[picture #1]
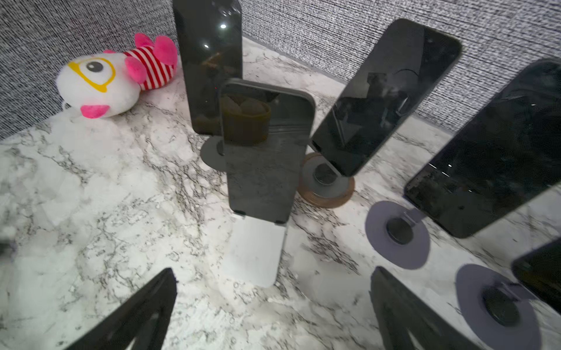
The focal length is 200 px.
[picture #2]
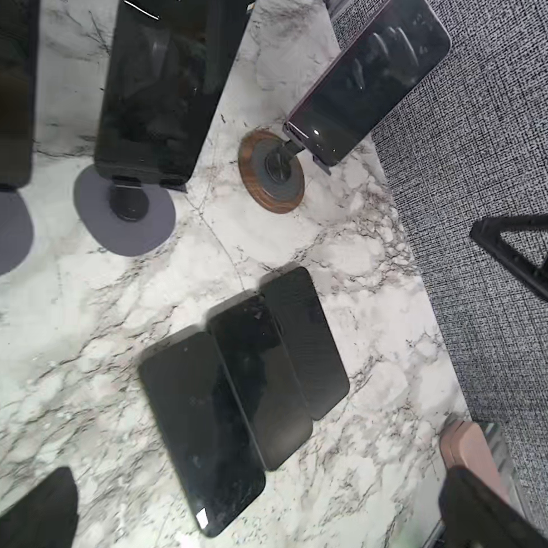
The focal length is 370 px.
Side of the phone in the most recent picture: left.
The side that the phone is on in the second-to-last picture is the right.
